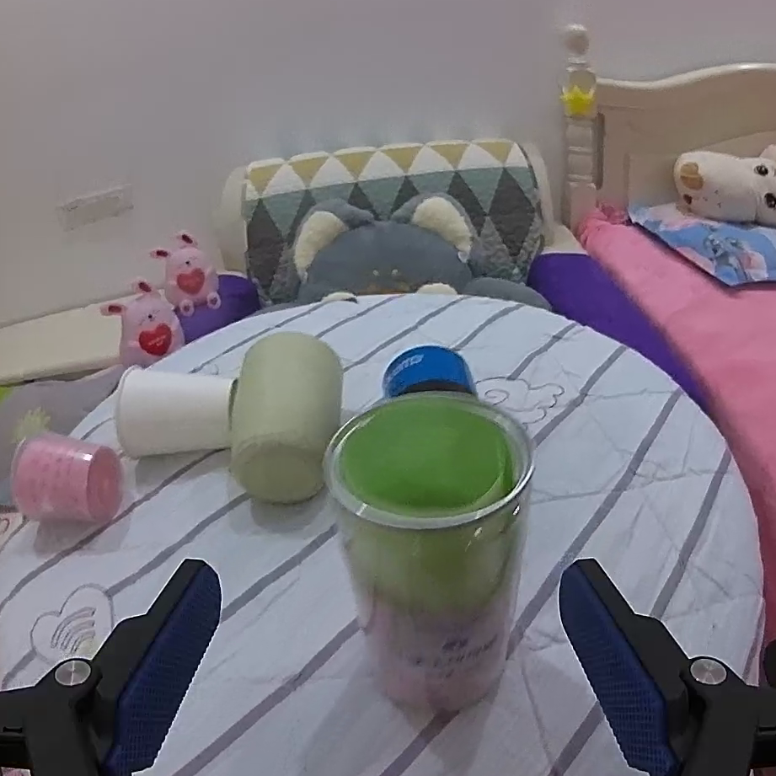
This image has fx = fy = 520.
If the pink cup @ (64, 478) were picked up and set down at the grey cat cushion @ (388, 261), it would have traveled across the image to the right.
The horizontal direction the low white stand @ (34, 353) must move in the image to reach the pale green cup @ (283, 421) is right.
The side of the image the low white stand @ (34, 353) must move toward to reach the green-and-pink cup @ (429, 547) is the right.
For the green-and-pink cup @ (429, 547) versus the blue-capped dark cup @ (427, 373) in the camera frame, the vertical direction is down.
Pushing the green-and-pink cup @ (429, 547) to the pale green cup @ (283, 421) moves it, in depth from the camera, farther
